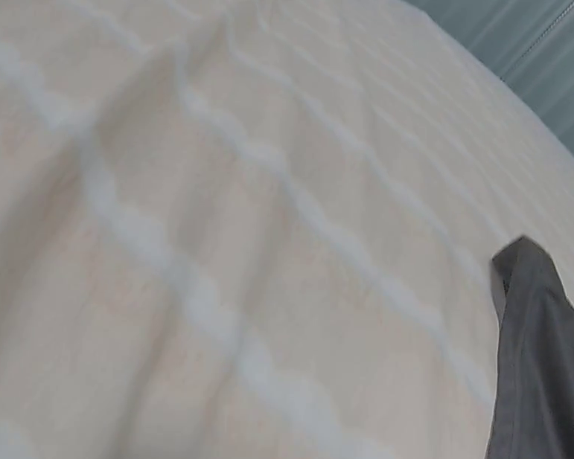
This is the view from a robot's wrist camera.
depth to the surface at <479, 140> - 429 millimetres.
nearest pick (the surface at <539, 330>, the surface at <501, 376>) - The surface at <501, 376>.
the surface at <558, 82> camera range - 1194 millimetres.
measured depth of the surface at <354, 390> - 125 millimetres.
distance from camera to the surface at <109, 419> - 85 millimetres.
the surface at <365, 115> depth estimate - 291 millimetres.
